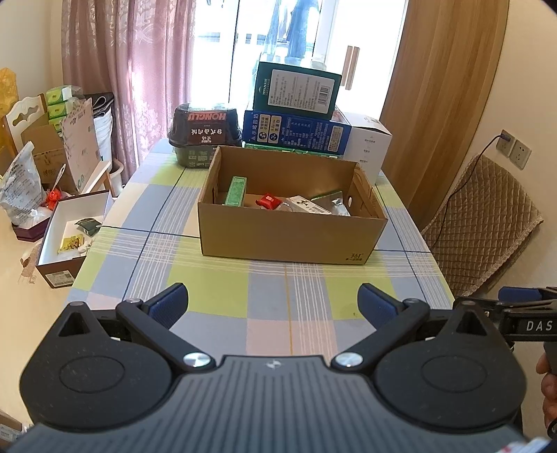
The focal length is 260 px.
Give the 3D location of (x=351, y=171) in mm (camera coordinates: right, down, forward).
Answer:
(189, -124, 605)

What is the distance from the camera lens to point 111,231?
0.493 m

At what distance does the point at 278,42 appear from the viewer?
1.627 metres

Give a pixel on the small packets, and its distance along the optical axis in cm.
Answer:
(268, 201), 59.8 cm

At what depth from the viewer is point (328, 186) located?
2.087ft

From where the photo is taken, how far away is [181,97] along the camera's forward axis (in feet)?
4.760

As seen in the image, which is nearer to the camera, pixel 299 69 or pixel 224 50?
pixel 299 69

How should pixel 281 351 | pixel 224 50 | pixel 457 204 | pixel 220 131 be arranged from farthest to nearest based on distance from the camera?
pixel 224 50 → pixel 457 204 → pixel 220 131 → pixel 281 351

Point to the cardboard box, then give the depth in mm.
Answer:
(291, 236), 455 mm

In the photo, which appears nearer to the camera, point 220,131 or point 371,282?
point 371,282

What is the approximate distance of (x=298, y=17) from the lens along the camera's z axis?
57.88 inches

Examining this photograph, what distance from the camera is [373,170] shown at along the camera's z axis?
733 millimetres

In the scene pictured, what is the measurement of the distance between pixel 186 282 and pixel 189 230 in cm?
13.4

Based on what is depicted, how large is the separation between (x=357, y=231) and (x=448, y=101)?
76.2cm

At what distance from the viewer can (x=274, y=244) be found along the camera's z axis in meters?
0.468

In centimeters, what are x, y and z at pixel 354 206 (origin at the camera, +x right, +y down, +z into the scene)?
(19.2, -3.8, 59.6)

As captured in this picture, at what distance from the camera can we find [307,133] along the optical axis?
2.105 feet

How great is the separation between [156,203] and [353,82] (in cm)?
96.3

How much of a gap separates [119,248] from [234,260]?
0.242 meters
